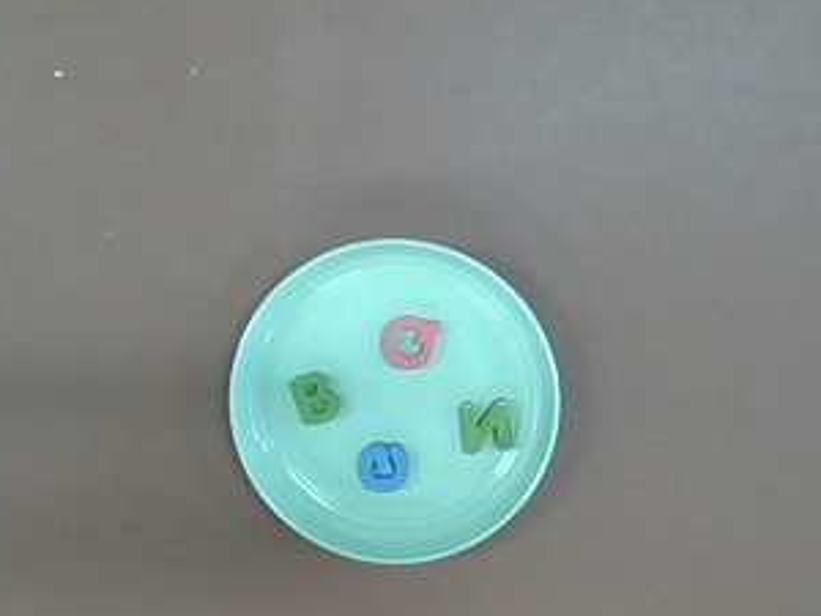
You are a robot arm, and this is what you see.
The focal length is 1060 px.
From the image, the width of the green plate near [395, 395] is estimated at 19.8 cm.
